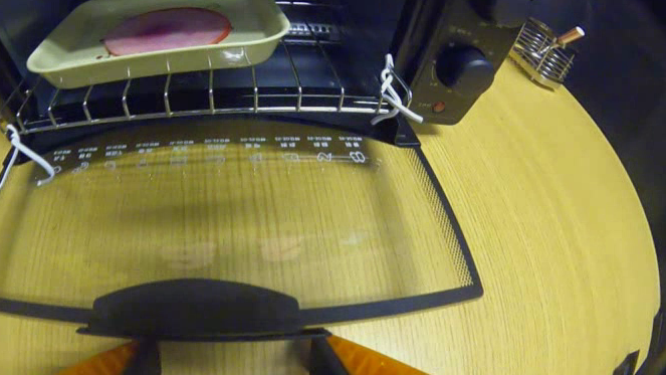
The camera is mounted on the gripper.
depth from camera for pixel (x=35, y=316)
Approximately 4.6 inches.
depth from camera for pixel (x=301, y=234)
Approximately 7.5 inches.
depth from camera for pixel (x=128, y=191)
Approximately 7.1 inches.
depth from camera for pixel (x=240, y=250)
Approximately 6.9 inches.
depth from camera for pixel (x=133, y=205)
Approximately 6.9 inches.
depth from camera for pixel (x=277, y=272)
Approximately 6.8 inches.
